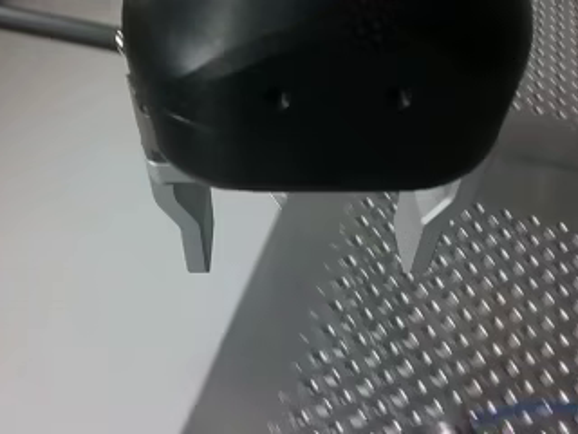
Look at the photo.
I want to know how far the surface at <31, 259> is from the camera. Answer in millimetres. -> The distance from the camera to the surface at <31, 259> is 379 mm.
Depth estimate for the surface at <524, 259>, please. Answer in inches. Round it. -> The surface at <524, 259> is at a depth of 15 in.
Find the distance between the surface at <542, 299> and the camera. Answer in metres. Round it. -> From the lens, the surface at <542, 299> is about 0.38 m away.
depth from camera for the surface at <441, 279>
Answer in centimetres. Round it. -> The surface at <441, 279> lies at roughly 38 cm from the camera.
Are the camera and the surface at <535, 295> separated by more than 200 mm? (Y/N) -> Y
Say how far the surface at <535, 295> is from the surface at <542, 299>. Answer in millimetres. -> The Euclidean distance from the surface at <535, 295> to the surface at <542, 299> measures 8 mm.
